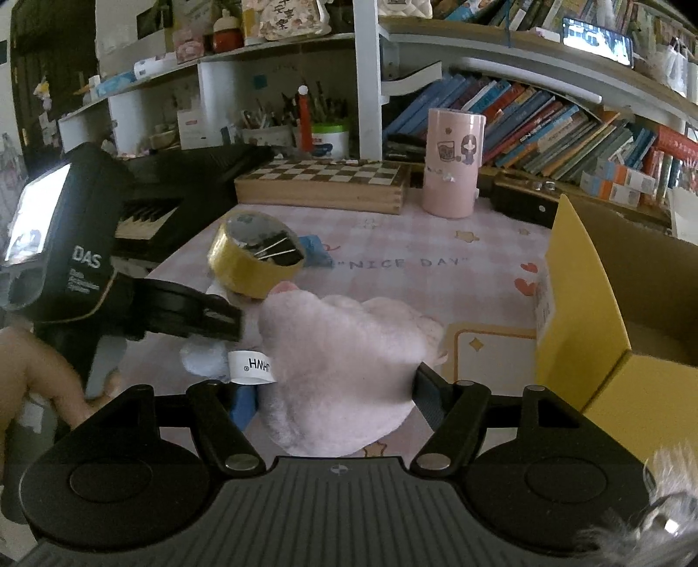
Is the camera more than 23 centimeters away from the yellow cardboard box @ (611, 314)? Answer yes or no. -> no
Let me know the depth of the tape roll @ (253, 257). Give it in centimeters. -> 27.5 centimeters
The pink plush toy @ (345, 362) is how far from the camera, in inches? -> 4.5 inches
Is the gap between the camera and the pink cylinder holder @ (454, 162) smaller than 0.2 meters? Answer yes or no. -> no
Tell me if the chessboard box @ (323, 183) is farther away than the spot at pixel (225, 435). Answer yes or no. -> yes
